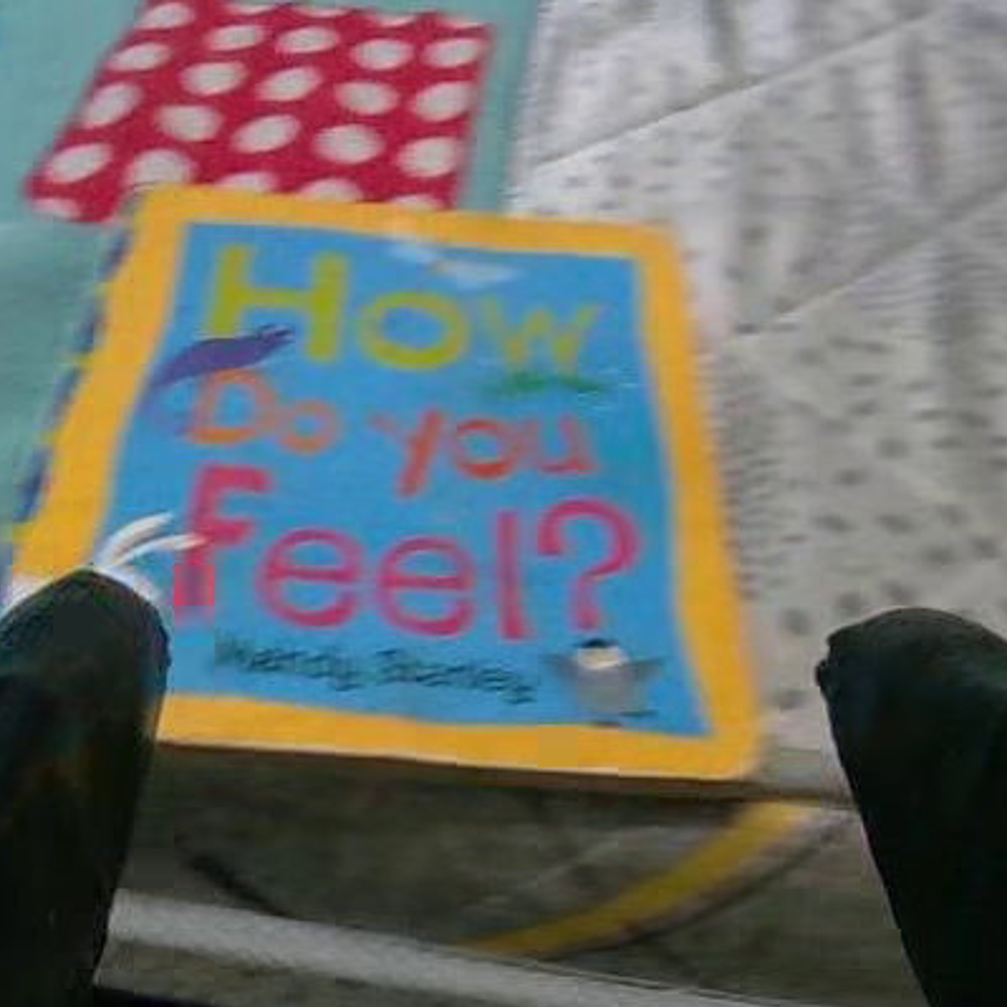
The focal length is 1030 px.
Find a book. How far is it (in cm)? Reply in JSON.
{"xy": [405, 470], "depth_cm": 25.8}
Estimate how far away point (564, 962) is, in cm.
25.2
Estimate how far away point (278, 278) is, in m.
0.299
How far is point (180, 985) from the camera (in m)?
0.316
